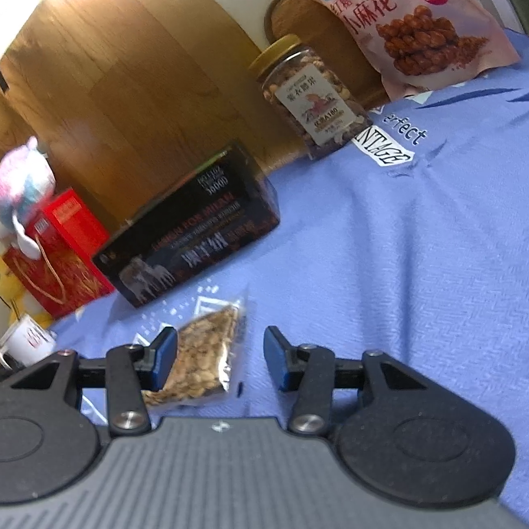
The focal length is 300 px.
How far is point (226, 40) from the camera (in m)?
0.359
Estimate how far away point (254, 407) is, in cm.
14.0
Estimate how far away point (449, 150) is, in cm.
16.3
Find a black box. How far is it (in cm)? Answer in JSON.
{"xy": [194, 243], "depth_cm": 29.8}
